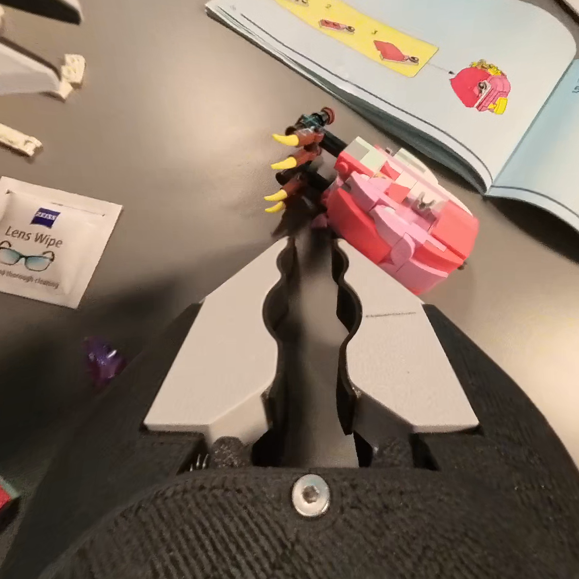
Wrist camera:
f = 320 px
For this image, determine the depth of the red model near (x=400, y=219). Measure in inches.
Approximately 4.8 inches
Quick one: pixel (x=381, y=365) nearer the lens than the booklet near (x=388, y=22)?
Yes
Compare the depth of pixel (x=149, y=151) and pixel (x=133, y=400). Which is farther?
Pixel (x=149, y=151)
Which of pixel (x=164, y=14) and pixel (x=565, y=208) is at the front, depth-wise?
Pixel (x=565, y=208)
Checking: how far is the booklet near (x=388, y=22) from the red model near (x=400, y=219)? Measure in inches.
Approximately 6.0 inches
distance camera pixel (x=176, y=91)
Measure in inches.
Approximately 6.9 inches
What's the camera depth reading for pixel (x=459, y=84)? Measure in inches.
Approximately 6.5 inches
